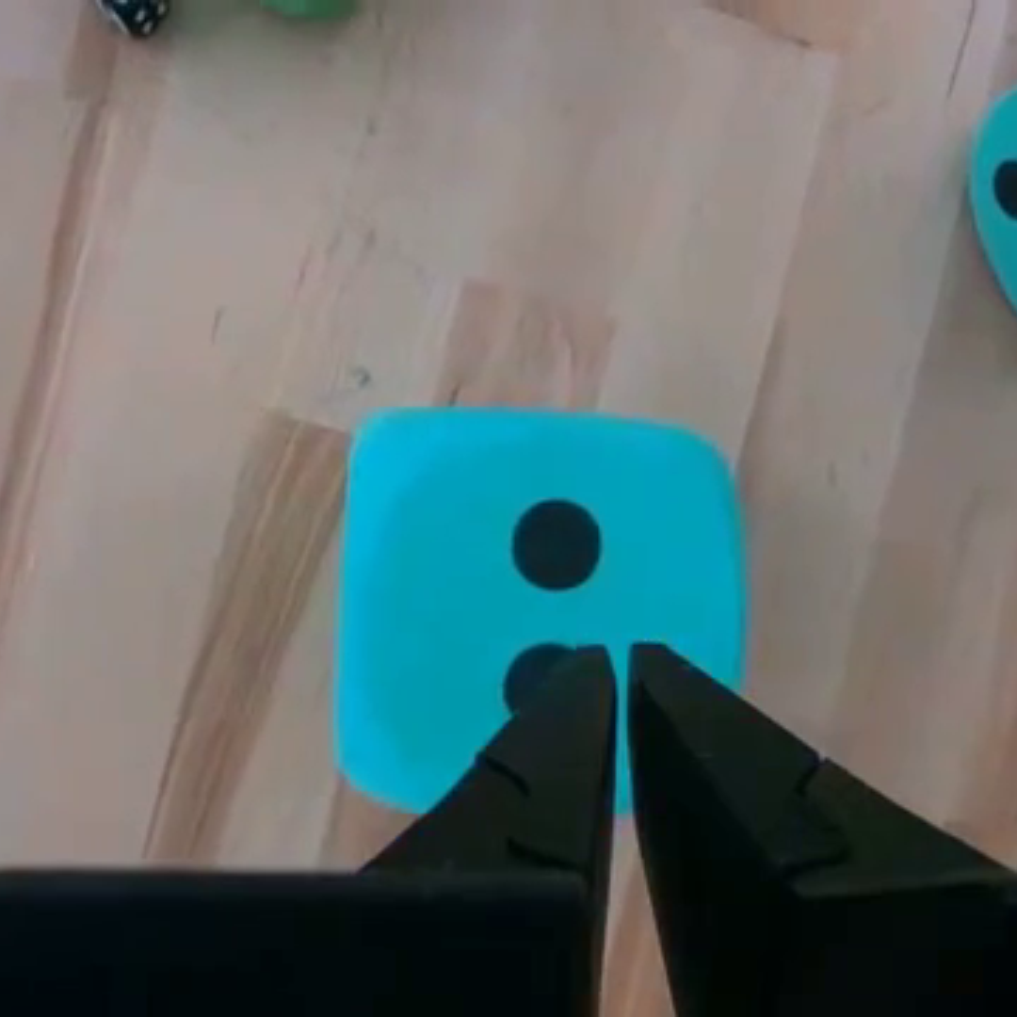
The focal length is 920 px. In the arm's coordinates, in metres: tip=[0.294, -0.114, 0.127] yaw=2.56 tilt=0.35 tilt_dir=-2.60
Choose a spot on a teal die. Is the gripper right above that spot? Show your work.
Teal die: pixel (540, 532)
Going straight down, the gripper lands at: (543, 606)
Gap right in the picture ~ -0.001 m
Gap up in the picture ~ 0.014 m
Picture right, in the arm's axes = (cos(yaw), sin(yaw)) = (cos(2.56), sin(2.56)) = (-0.836, 0.549)
Picture up, in the arm's axes = (-sin(yaw), cos(yaw)) = (-0.549, -0.836)
Move = gap right * picture right + gap up * picture up = -0.001 * (-0.836, 0.549) + 0.014 * (-0.549, -0.836) = (-0.007, -0.012) m
Target = tip + move = (0.294, -0.114) + (-0.007, -0.012) = (0.287, -0.126) m
Length of the move = sqrt((-0.007)**2 + (-0.012)**2) = 0.014 m
Lined up (within 0.02 m)? 0.014 < 0.02, so yes
